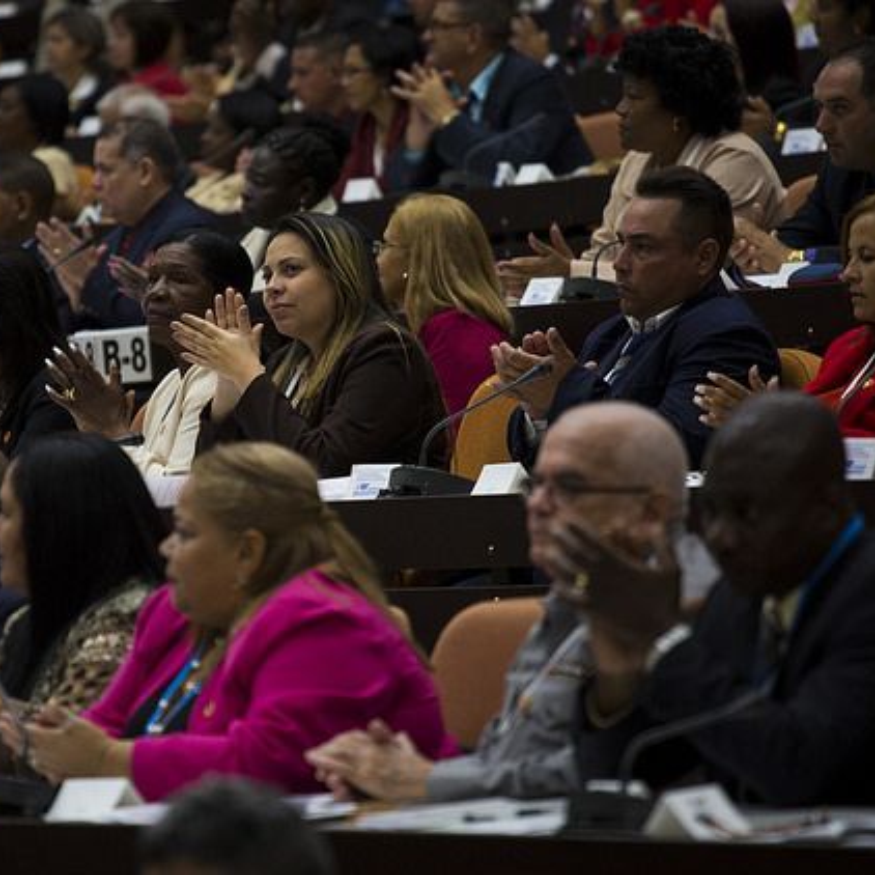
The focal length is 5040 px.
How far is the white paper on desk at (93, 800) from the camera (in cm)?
592.6
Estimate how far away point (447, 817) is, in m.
5.449
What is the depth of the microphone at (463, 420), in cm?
846.9
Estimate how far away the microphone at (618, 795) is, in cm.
516.0
